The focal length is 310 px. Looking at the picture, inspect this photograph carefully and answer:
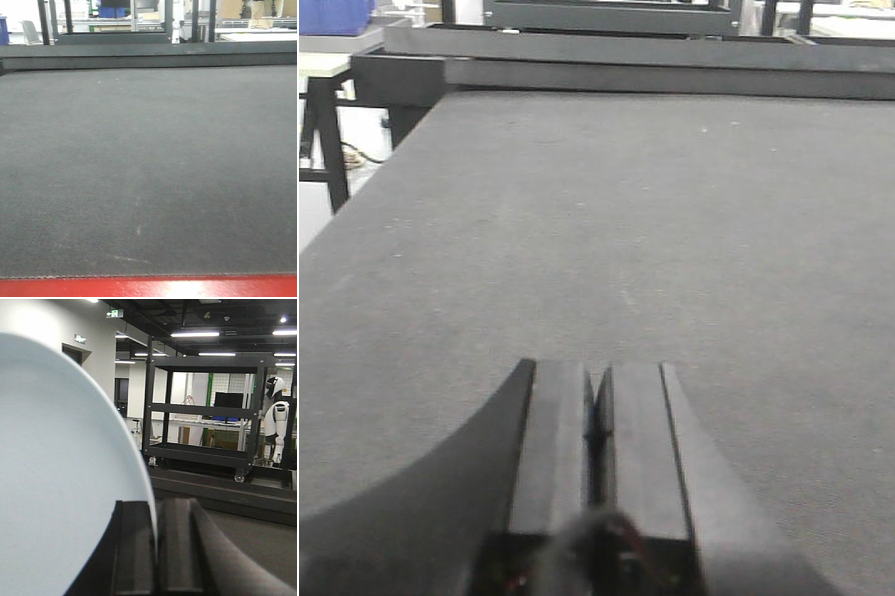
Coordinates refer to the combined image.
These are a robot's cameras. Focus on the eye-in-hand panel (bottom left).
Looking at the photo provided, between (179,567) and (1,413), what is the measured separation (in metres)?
0.130

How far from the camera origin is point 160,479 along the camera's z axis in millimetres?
1155

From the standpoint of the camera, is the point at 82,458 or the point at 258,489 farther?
the point at 258,489

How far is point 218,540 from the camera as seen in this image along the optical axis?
8.7 centimetres

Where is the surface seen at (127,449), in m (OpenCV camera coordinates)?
(-0.009, 0.001, 0.131)

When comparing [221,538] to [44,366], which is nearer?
[221,538]

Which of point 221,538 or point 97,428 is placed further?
point 97,428

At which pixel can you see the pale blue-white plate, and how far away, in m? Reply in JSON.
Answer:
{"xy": [35, 471], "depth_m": 0.158}

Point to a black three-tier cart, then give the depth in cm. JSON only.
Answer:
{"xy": [203, 411], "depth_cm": 171.8}

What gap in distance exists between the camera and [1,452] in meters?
0.164

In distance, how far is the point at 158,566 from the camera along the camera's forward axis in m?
0.082

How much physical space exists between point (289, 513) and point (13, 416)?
0.983 metres

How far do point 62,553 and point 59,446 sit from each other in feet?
0.174

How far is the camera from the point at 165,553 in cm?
8.6

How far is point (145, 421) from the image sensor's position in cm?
192.9

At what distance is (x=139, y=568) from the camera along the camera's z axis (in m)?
0.078

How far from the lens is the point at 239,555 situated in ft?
0.266

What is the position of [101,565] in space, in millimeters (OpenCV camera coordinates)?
(-12, 30, 78)
